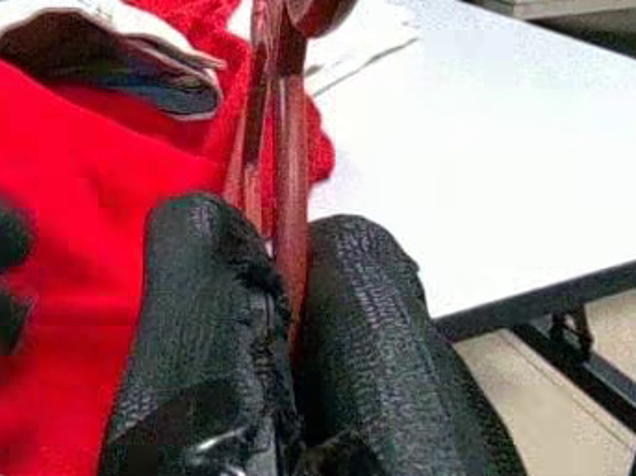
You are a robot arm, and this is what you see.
Question: By what amount is the surface at (x=562, y=239) deeper than the surface at (x=262, y=391)? Report lengths in mm.
Answer: My estimate is 299 mm.

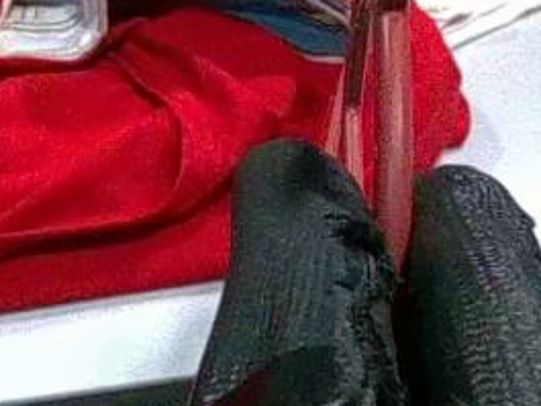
Question: By what amount is the surface at (x=207, y=41) deeper than the surface at (x=403, y=270)? Report lengths in mm.
Answer: My estimate is 272 mm.

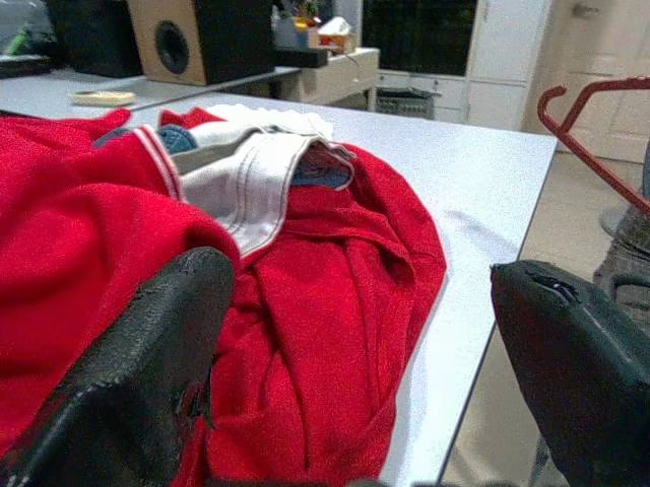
Question: By what amount is the surface at (x=312, y=258) deeper than the surface at (x=211, y=286)? Report lengths in mm.
Answer: My estimate is 189 mm.

